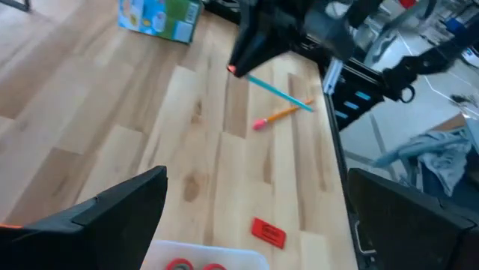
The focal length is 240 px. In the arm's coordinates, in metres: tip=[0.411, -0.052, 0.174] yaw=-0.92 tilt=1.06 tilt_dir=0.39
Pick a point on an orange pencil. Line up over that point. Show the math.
Orange pencil: at (260, 123)
Where the gripper would land: (181, 252)
Error right in the image: about 0.105 m
Error up in the image: about 0.212 m
Image right, in the arm's axes = (cos(yaw), sin(yaw)) = (cos(-0.92), sin(-0.92)) = (0.606, -0.796)
Image up, in the arm's axes = (-sin(yaw), cos(yaw)) = (0.796, 0.606)
Move = error right * image right + error up * image up = 0.105 * (0.606, -0.796) + 0.212 * (0.796, 0.606) = (0.232, 0.045) m
Target = tip + move = (0.411, -0.052) + (0.232, 0.045) = (0.643, -0.007) m
Distance to move = sqrt(0.232^2 + 0.045^2) = 0.236 m
Already lined up (within 0.02 m)? 0.236 >= 0.02, so no
